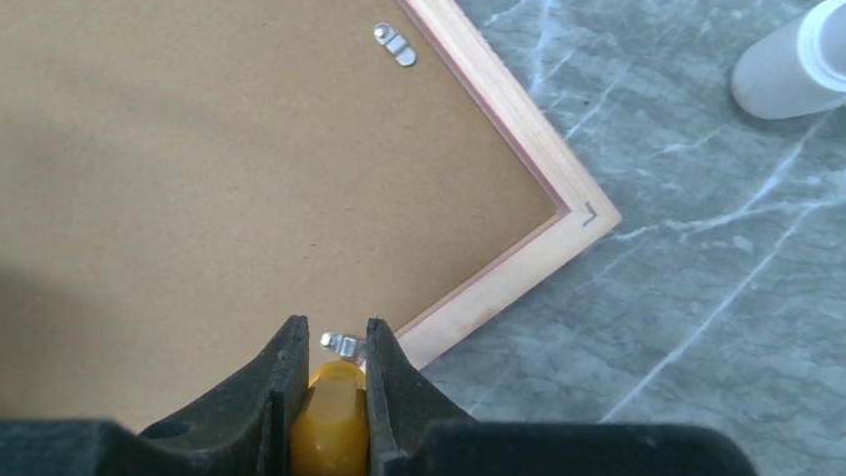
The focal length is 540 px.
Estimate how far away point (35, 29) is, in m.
0.242
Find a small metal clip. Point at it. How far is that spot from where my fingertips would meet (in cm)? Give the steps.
Where the fingertips would meet: pixel (338, 329), depth ≈ 14.9 cm
Small metal clip: pixel (388, 36), depth ≈ 23.4 cm
Forward = object depth - fingertip depth = 23.4 - 14.9 = 8.5 cm
Right of the fingertips ≈ 1.8 cm
Down from the fingertips ≈ -11.6 cm
Total distance = sqrt(forward^2 + right^2 + down^2) = sqrt(8.5^2 + 1.8^2 + (-11.6)^2) = 14.5 cm
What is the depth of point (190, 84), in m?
0.237
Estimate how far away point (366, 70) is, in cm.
23.4
